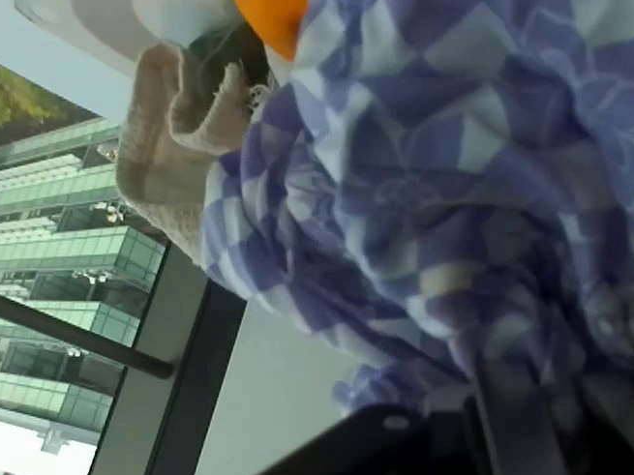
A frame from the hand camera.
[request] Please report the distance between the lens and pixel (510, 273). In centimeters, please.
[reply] 13.0
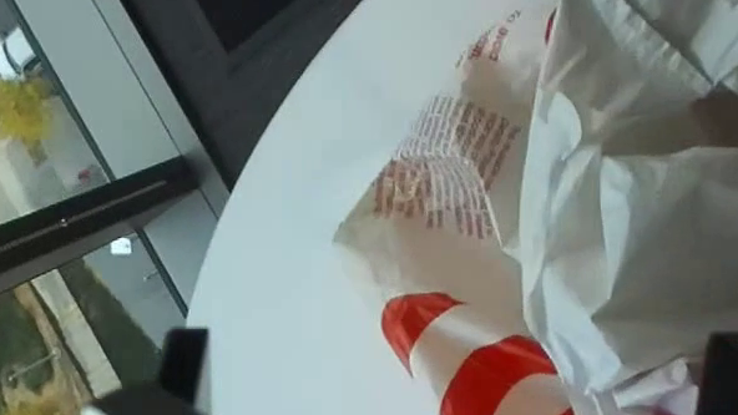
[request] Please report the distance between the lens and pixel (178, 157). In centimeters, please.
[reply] 159.6
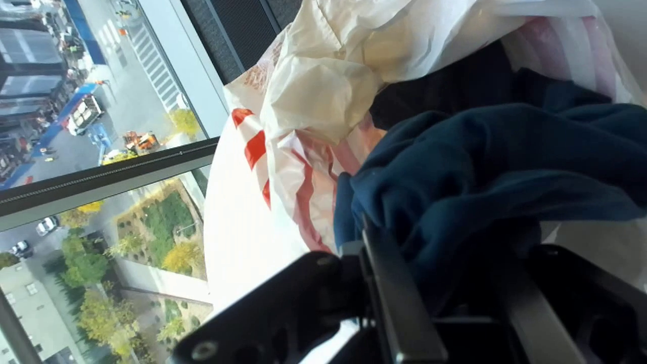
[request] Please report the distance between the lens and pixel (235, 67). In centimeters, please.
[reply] 153.1
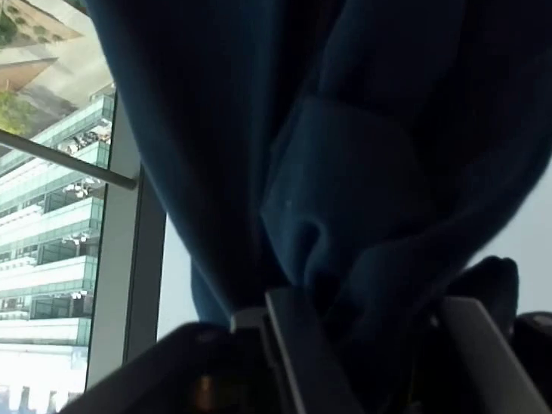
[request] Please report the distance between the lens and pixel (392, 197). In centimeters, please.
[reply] 12.8
